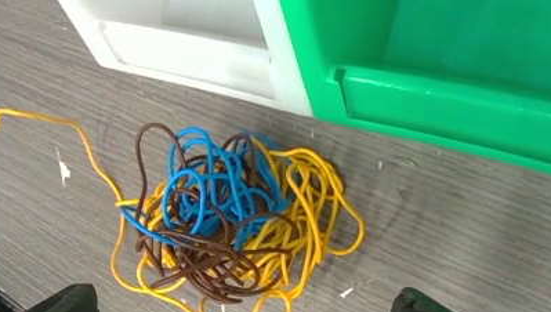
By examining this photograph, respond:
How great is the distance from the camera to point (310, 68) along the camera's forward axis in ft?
0.702

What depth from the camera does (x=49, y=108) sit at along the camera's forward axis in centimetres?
36.2

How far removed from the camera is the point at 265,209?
9.38 inches

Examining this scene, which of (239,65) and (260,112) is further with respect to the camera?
(260,112)

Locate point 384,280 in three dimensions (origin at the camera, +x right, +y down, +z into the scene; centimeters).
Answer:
(4.6, 5.3, 25.2)

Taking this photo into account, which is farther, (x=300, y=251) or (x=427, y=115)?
(x=300, y=251)

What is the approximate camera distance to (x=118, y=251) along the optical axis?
33.3cm

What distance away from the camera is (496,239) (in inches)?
9.06

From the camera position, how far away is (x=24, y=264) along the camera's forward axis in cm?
37.6

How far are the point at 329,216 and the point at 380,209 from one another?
0.024 m

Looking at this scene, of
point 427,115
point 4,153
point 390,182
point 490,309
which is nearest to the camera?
point 427,115

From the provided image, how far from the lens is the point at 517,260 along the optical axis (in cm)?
22.6

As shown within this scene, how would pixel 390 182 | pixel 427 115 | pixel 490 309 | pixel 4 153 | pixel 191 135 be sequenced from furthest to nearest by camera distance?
pixel 4 153 → pixel 191 135 → pixel 390 182 → pixel 490 309 → pixel 427 115

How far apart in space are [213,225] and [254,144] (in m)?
0.050

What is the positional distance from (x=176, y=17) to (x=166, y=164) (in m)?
0.075

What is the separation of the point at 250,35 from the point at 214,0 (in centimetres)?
2.8

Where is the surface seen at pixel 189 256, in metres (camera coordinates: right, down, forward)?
(-0.033, 0.038, 0.224)

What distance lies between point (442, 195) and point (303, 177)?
0.187 ft

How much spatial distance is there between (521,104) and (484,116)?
0.041ft

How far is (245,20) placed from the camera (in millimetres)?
288

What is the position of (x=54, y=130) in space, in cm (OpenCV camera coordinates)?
(-13.4, -1.5, 36.0)

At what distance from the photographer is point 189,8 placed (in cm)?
30.4

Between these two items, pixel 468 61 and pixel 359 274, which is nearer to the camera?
pixel 468 61
